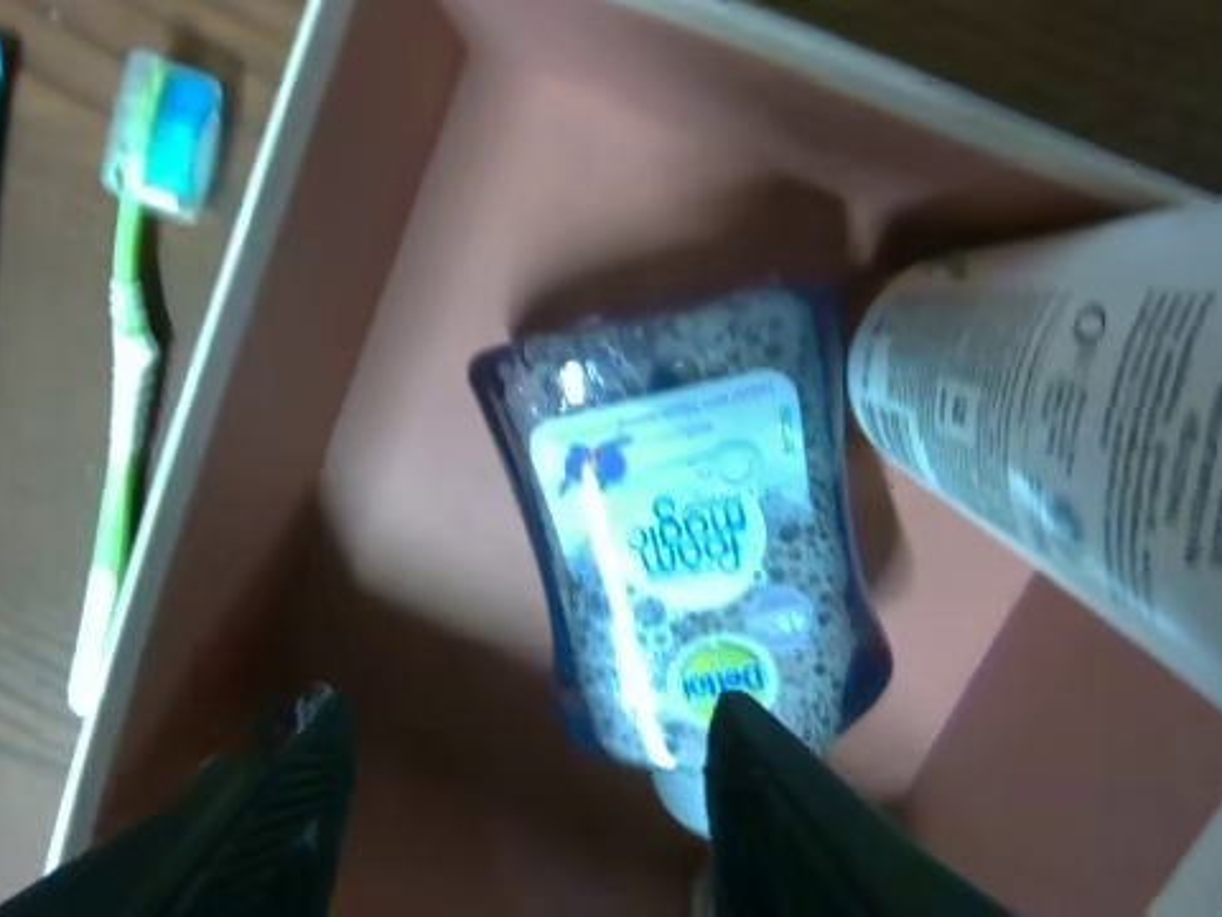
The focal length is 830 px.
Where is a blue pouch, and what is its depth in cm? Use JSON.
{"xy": [691, 551], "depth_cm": 17.5}
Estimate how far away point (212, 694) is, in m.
0.204
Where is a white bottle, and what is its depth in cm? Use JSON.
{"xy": [1136, 436], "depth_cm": 8.6}
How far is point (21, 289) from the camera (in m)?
0.231
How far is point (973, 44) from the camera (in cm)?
19.3
